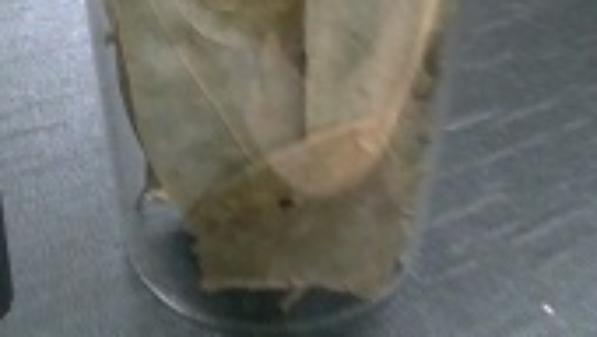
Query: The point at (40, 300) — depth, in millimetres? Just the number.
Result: 161
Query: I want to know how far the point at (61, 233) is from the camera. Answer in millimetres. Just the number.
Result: 175
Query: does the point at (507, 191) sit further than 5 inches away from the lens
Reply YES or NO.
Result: YES
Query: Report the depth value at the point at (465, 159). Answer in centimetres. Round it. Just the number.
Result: 19
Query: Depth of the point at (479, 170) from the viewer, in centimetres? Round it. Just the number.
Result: 19
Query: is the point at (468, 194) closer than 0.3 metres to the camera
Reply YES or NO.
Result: YES
